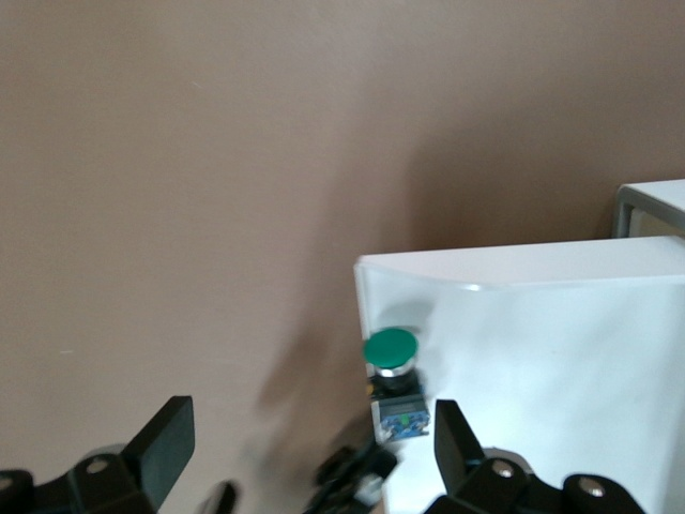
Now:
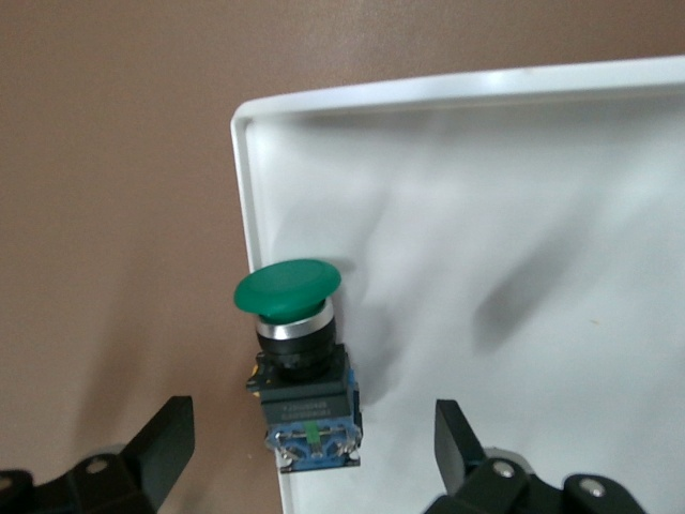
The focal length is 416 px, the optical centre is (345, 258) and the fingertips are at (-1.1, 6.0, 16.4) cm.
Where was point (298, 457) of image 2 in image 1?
[396, 432]
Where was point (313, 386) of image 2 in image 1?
[405, 396]
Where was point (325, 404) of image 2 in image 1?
[412, 405]
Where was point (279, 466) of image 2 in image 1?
[386, 438]
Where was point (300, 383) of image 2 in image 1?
[397, 395]
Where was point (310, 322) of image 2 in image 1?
[402, 368]
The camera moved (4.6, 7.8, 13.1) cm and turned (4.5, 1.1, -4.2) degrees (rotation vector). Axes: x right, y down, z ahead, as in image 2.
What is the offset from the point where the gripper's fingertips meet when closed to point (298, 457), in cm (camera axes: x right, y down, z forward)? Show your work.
Match in image 1: (396, 432)
Lens distortion: small
Corrected for the turn = (396, 432) rotated by (-4.5, -1.1, 4.2) degrees = (375, 475)
Disparity in x = 375 - 298 = 77 px
Pixels from centre = 375 - 345 = 30 px
Depth = (focal length × move right - pixels from centre × move ahead) / disparity = (416 × 4.6 - 30 × 13.1) / 77 = (1913.6 - 393) / 77 = 1520.6 / 77 = 19.7 cm
Right of the camera = (x - centre x) × depth / focal length = (298 - 345) × 19.7 / 416 = -2.2 cm
Down from the camera = (y - centre y) × depth / focal length = (457 - 258) × 19.7 / 416 = 9.4 cm
Offset = (right, down, depth) - fingertips = (-2.2, 9.4, 19.7) - (-1.1, 6.0, 16.4) = (-1.1, 3.4, 3.3) cm
Between the fingers? no
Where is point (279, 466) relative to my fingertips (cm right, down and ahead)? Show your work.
Match in image 1: (386, 438)
Lens distortion: small
Corrected for the turn = (386, 438) rotated by (-4.5, -1.1, 4.2) degrees = (364, 480)
Disparity in x = 364 - 279 = 85 px
Pixels from centre = 364 - 345 = 19 px
Depth = (focal length × move right - pixels from centre × move ahead) / disparity = (416 × 4.6 - 19 × 13.1) / 85 = (1913.6 - 248.9) / 85 = 1664.7 / 85 = 19.6 cm
Right of the camera = (x - centre x) × depth / focal length = (279 - 345) × 19.6 / 416 = -3.1 cm
Down from the camera = (y - centre y) × depth / focal length = (466 - 258) × 19.6 / 416 = 9.8 cm
Offset = (right, down, depth) - fingertips = (-3.1, 9.8, 19.6) - (-1.1, 6.0, 16.4) = (-2.0, 3.8, 3.2) cm
Between the fingers? no
